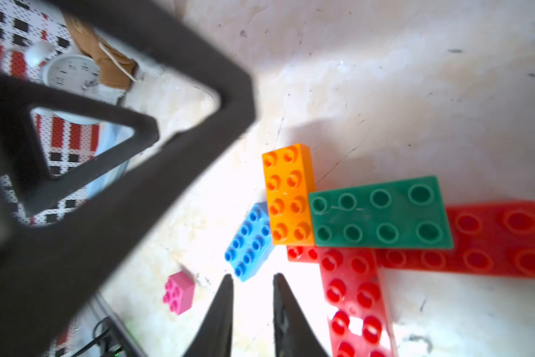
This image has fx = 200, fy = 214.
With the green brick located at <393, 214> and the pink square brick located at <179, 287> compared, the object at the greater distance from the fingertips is the pink square brick.
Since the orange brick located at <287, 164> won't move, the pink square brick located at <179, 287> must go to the right in the image to meet it.
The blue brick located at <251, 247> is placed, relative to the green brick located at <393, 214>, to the left in this shot.
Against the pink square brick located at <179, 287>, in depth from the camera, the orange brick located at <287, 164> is closer.
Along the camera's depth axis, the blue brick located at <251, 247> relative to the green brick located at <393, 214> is farther.
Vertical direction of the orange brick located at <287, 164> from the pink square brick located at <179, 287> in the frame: up
